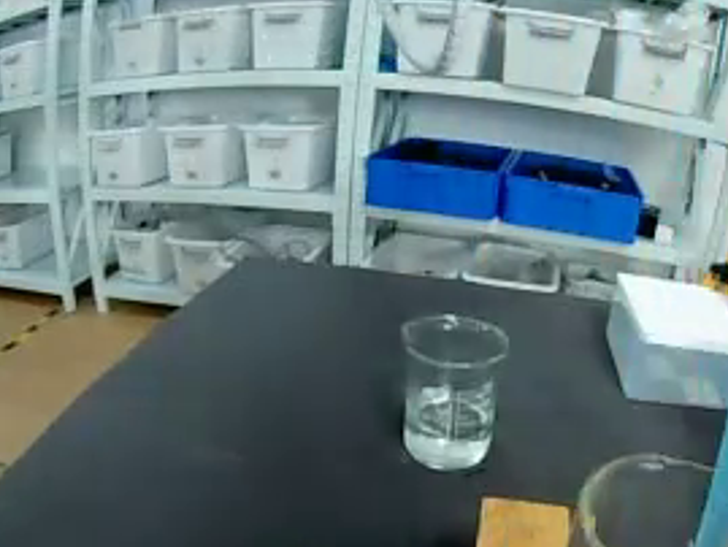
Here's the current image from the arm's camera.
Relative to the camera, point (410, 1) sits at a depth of 5.0 ft.
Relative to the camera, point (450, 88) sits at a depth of 5.4 ft.
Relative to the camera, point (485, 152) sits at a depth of 7.1 ft.
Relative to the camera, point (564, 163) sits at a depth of 6.8 ft.
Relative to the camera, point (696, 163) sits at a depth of 6.2 ft.
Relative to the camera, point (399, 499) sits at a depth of 1.1 ft.
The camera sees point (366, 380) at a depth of 1.5 ft.
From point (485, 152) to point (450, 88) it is 1.9 ft.
